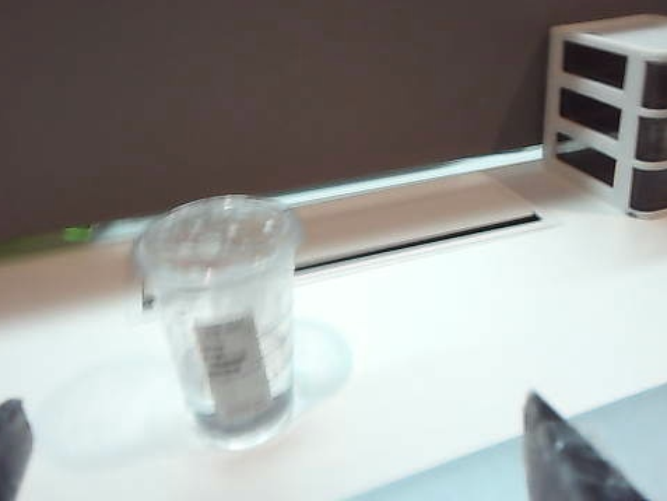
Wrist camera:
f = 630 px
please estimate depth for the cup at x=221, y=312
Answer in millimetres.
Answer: 331 millimetres
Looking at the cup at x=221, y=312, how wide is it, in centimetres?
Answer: 7.2 centimetres
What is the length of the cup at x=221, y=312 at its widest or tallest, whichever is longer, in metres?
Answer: 0.134 metres
